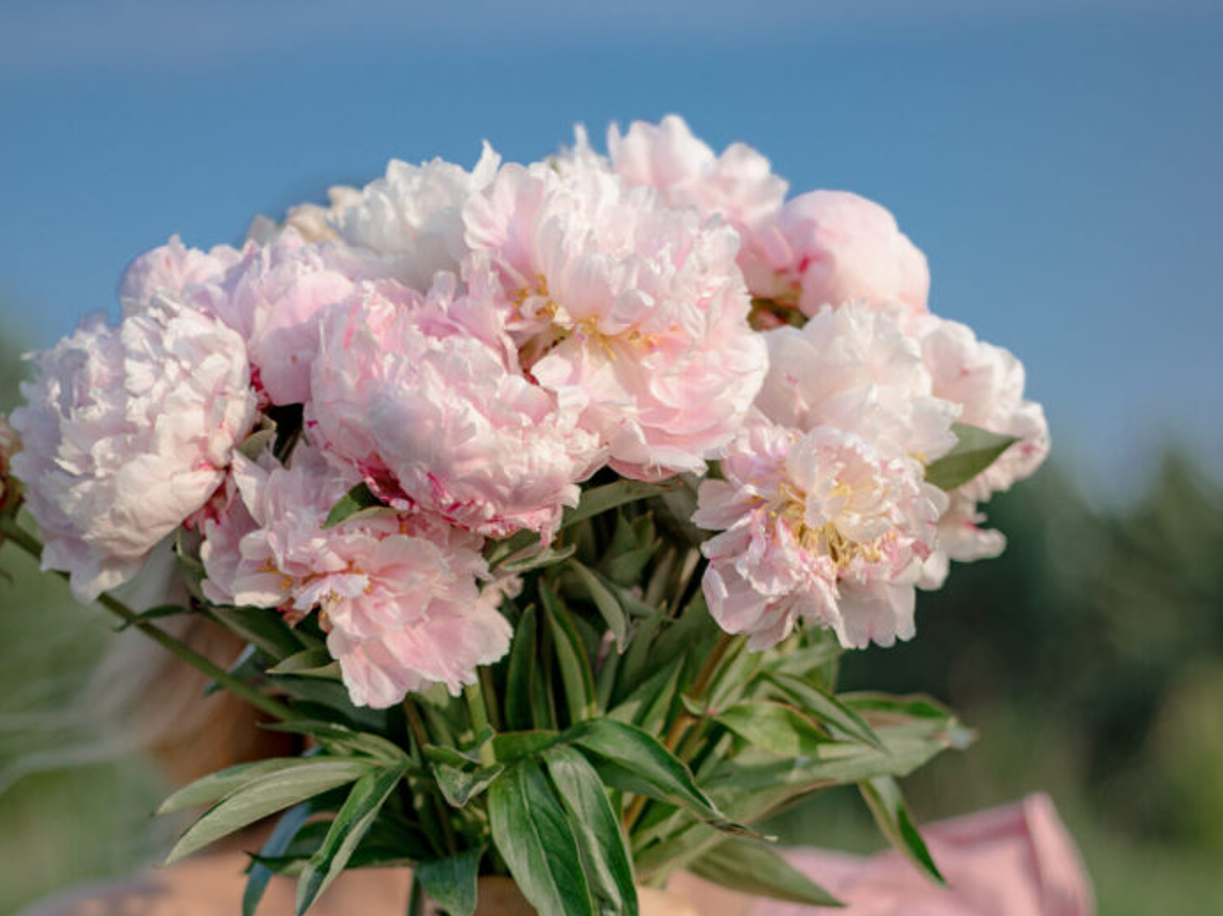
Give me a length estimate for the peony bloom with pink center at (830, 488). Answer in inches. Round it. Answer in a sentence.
In the real world, the longest dimension of the peony bloom with pink center at (830, 488) is about 5 in.
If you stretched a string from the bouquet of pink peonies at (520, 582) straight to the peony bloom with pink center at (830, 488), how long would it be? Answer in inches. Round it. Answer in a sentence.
The real-world distance between the bouquet of pink peonies at (520, 582) and the peony bloom with pink center at (830, 488) is approximately 5 in.
